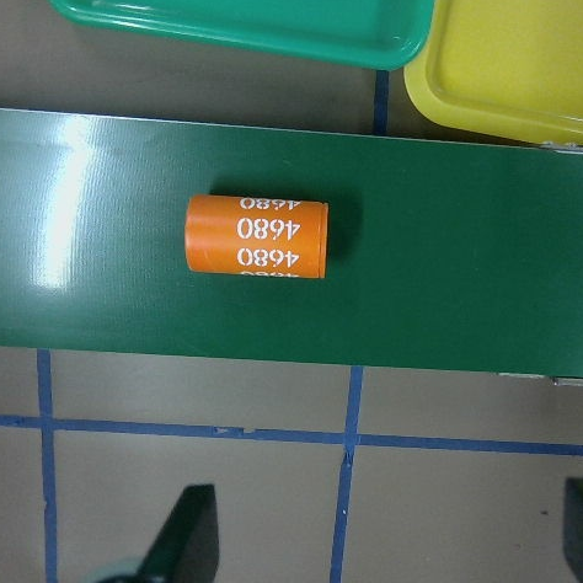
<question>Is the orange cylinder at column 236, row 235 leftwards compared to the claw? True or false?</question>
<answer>True.</answer>
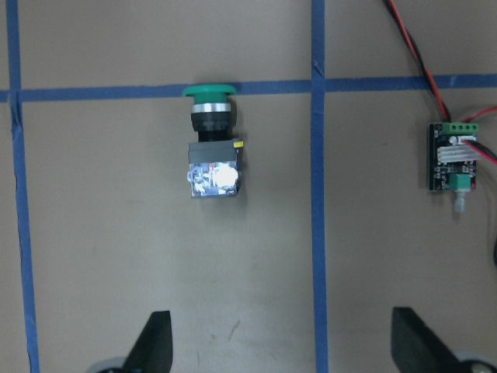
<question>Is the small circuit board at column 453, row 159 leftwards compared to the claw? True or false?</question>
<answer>False.</answer>
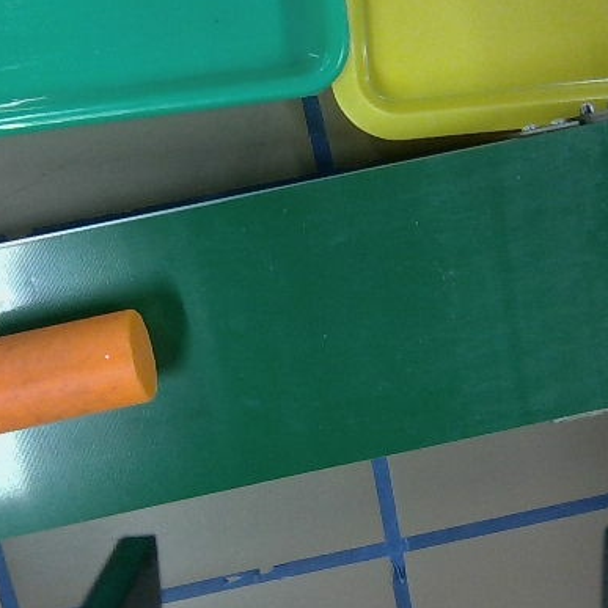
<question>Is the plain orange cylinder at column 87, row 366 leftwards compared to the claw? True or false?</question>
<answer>True.</answer>
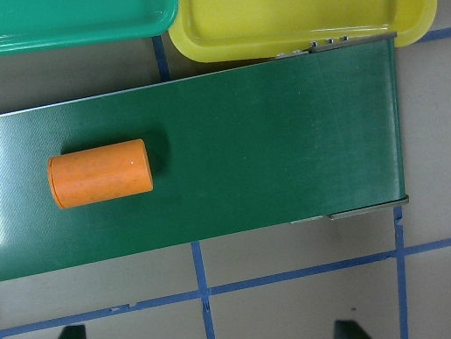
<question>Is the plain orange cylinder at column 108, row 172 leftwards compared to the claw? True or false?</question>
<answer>True.</answer>
